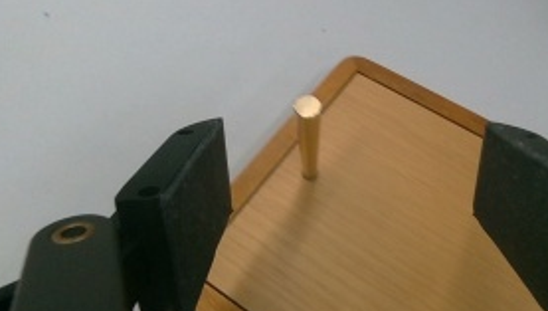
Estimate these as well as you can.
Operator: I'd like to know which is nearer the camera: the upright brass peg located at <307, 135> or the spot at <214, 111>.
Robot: upright brass peg located at <307, 135>
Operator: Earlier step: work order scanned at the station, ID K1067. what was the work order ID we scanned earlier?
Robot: The work order ID was K1067.
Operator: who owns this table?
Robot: Can't tell from the photo.
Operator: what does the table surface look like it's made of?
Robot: It looks like wood or a wood-grain laminate.
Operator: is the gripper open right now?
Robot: Yes, it's open.
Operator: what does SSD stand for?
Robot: Solid-state drive.
